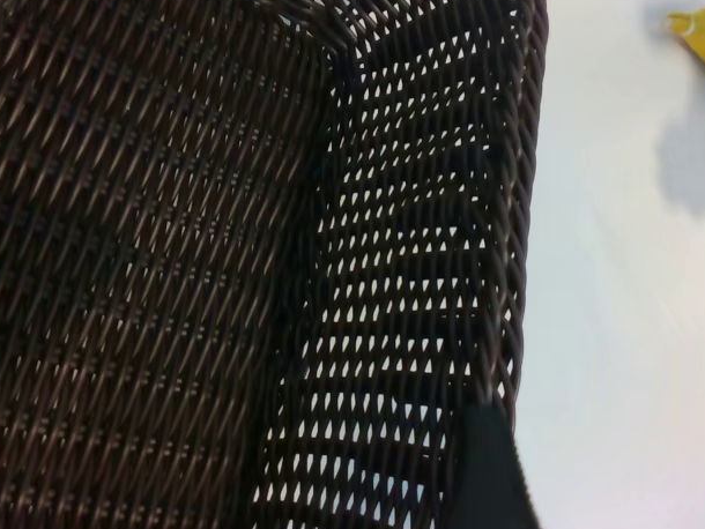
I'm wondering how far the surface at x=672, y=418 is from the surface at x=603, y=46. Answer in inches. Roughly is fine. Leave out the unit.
9
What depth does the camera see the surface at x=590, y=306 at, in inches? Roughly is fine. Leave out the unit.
13
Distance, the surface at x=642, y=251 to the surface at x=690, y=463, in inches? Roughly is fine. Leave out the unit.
5
